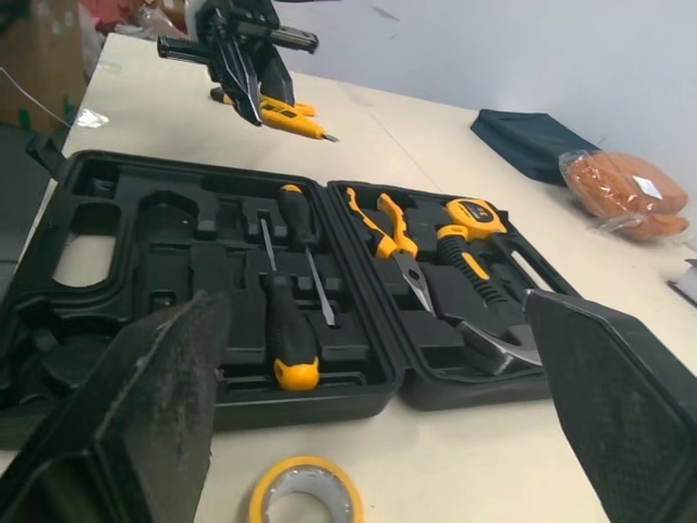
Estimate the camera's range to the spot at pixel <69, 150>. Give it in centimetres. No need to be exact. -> The depth is 36 cm.
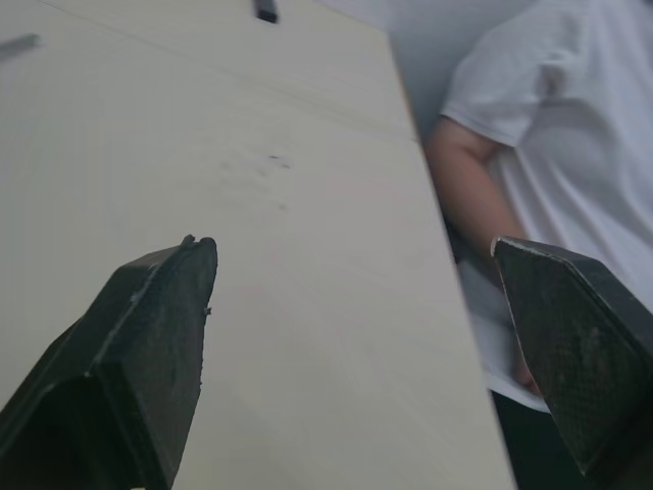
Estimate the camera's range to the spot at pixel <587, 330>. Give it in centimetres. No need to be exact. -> The depth is 7 cm.
